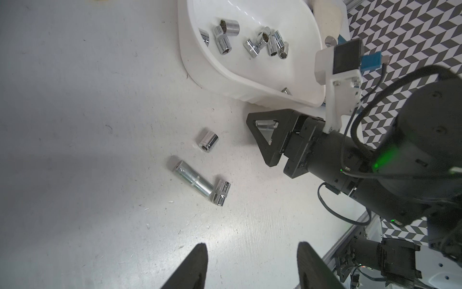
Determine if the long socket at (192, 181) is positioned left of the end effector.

yes

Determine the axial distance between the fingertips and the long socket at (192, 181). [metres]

~0.095 m

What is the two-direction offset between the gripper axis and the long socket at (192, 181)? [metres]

left: 0.058 m, down: 0.029 m

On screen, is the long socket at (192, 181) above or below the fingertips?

above

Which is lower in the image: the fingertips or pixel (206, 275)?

pixel (206, 275)

